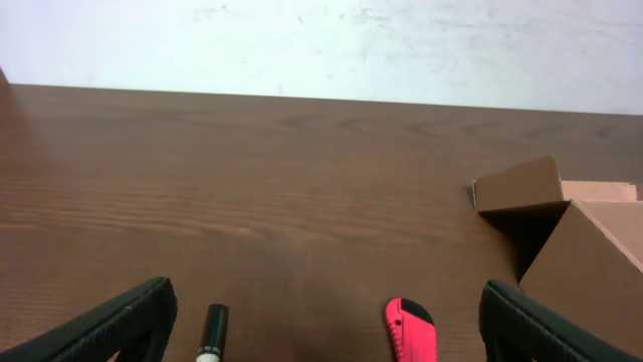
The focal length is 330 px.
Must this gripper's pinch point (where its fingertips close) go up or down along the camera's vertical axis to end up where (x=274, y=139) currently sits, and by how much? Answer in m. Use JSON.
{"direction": "up", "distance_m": 0.094}

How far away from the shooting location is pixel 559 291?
0.243 m

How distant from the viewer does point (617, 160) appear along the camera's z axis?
48.7 cm

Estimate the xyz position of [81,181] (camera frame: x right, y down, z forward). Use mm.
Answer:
(-278, 0, 371)

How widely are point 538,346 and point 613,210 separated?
22.9 centimetres

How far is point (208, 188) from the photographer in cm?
37.5

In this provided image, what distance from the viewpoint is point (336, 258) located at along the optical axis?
306mm

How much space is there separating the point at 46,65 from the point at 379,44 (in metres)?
0.564

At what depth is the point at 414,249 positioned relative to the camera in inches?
12.63

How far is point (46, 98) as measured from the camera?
536 millimetres

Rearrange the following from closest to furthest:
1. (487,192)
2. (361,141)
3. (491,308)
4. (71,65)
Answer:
1. (491,308)
2. (487,192)
3. (361,141)
4. (71,65)

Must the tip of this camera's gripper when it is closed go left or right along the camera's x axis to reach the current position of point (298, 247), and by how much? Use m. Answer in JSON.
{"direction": "left", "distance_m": 0.023}

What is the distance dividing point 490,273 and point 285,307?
0.628 feet

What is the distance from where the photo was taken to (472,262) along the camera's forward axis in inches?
12.26

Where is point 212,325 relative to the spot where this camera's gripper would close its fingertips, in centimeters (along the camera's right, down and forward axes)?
(-8.0, 7.1, 14.1)

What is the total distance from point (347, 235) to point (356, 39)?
0.341 meters

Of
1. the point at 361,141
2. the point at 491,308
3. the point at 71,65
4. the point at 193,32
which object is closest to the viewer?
the point at 491,308

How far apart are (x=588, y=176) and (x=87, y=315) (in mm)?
562

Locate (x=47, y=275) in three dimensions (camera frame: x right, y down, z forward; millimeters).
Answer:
(-233, 79, 272)

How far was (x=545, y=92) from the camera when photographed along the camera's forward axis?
572 millimetres

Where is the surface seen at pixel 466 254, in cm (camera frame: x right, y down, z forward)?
(14.0, 7.2, 31.9)

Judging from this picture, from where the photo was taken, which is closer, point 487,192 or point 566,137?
point 487,192

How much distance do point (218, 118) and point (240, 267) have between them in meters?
0.299

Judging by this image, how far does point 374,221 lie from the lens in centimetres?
34.9

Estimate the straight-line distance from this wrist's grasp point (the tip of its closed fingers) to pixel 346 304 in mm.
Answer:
187

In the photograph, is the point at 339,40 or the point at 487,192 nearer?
the point at 487,192
